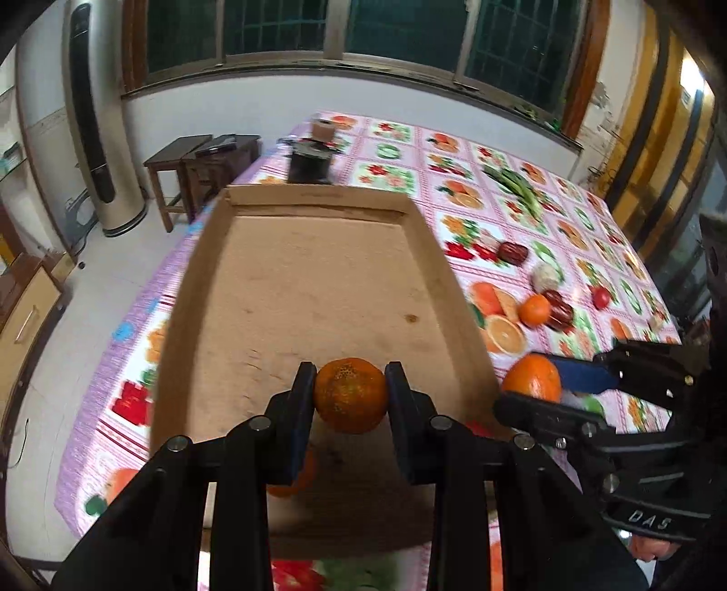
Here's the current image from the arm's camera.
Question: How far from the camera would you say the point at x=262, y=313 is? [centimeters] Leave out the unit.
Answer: 20.8

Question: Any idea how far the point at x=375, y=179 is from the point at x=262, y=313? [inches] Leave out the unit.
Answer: 11.3

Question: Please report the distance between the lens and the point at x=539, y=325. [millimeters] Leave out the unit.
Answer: 231

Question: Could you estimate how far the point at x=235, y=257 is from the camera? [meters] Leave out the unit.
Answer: 0.243

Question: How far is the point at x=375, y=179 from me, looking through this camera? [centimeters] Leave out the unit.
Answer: 39.4

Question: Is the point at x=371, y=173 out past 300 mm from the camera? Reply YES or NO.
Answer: YES

